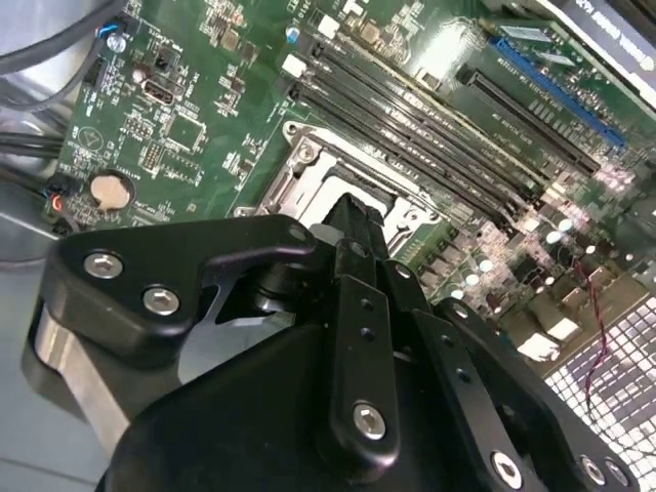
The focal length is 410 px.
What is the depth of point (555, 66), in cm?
15.9
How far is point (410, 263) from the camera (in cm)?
25.3
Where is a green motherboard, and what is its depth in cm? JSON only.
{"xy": [426, 82], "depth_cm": 19.7}
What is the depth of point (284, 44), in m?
0.188
